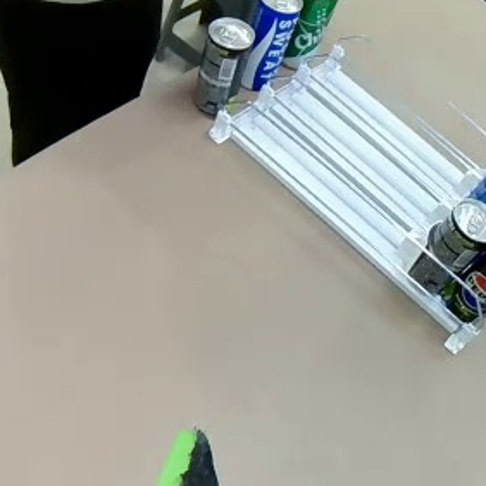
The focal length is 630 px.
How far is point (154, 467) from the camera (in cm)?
50.5
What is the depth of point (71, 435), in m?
0.493
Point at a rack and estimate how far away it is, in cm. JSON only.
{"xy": [380, 176], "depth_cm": 76.4}
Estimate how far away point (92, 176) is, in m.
0.628
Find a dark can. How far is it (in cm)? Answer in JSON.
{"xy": [467, 231], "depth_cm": 60.2}
